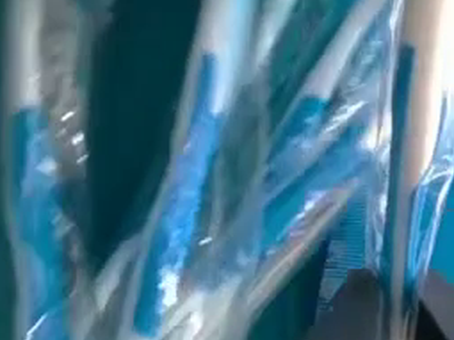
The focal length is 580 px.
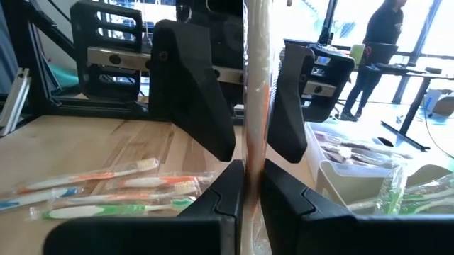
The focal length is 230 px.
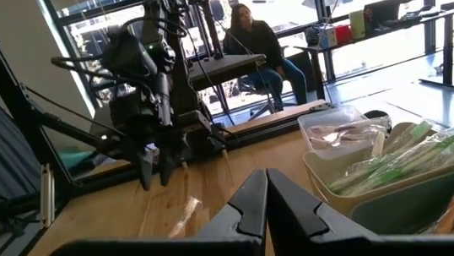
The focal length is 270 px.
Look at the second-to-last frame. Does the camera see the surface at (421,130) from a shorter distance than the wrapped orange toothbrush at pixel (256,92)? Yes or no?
no
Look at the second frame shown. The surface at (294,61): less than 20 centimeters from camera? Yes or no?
yes
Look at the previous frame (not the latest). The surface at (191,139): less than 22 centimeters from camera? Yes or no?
no
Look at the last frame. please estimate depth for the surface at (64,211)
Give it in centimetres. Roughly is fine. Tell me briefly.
66 centimeters or so.
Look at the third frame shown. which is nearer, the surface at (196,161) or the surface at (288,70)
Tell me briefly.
The surface at (196,161) sits closer.
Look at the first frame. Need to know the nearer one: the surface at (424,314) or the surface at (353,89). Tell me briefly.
The surface at (424,314) is closest.
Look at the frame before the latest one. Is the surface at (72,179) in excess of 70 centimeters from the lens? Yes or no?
no
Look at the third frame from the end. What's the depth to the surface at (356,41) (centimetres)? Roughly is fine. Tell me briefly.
I'd estimate 14 centimeters.
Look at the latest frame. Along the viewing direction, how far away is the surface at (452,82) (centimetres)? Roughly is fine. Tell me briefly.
Around 265 centimeters.
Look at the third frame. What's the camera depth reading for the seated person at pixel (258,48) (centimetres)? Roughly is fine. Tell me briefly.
Somewhere near 270 centimeters.
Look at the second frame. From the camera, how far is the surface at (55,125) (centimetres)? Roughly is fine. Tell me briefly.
The depth is 50 centimeters.
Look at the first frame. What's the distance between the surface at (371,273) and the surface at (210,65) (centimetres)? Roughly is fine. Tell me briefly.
Around 6 centimeters, point to point.
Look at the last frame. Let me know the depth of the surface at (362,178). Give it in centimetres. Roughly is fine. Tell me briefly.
39 centimeters or so.
